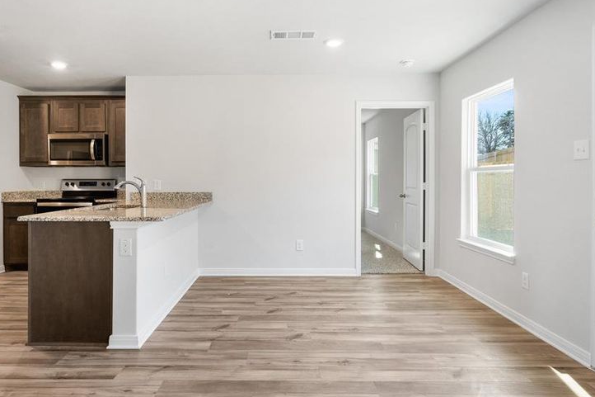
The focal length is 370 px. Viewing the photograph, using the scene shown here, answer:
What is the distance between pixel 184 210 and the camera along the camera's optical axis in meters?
3.07

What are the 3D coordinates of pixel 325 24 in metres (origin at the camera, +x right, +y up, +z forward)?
(0.22, 1.43, 2.99)

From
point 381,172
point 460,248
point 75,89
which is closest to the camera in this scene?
point 460,248

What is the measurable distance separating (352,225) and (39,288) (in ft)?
10.7

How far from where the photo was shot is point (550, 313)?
110 inches

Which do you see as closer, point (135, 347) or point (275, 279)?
point (135, 347)

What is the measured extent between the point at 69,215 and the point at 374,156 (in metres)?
6.77

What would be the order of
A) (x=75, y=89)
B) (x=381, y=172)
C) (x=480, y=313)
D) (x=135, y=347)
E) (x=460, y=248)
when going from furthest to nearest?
(x=381, y=172) > (x=75, y=89) > (x=460, y=248) > (x=480, y=313) > (x=135, y=347)

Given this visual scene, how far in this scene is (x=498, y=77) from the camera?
3.35m

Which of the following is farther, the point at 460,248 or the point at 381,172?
the point at 381,172

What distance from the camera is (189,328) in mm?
2879

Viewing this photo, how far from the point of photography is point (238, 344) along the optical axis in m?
2.62

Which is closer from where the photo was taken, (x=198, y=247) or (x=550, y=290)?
(x=550, y=290)

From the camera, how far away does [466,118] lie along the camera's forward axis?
3.97m

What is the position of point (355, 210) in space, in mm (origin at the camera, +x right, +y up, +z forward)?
(696, -145, 4550)

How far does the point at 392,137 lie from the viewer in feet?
21.2

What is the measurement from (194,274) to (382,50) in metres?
3.20

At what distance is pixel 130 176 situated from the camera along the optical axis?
436 cm

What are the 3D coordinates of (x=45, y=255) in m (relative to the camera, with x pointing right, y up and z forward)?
(-1.78, -0.40, 2.50)

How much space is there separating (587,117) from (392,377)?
2.01 meters

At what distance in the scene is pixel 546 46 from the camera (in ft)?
9.05

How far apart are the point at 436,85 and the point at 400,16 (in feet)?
6.14

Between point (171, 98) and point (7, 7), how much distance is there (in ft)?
6.46
